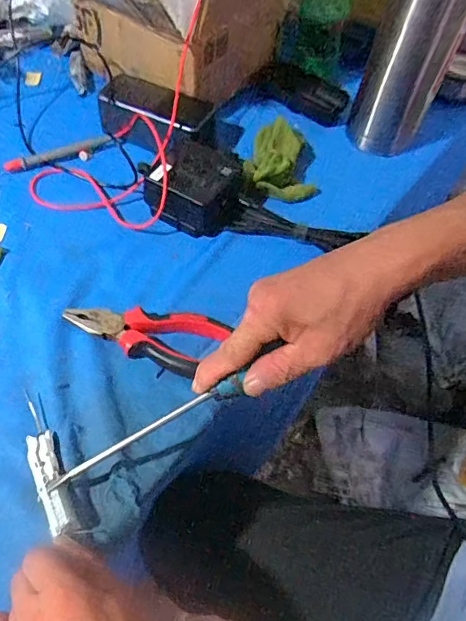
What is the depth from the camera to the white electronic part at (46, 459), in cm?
38.7
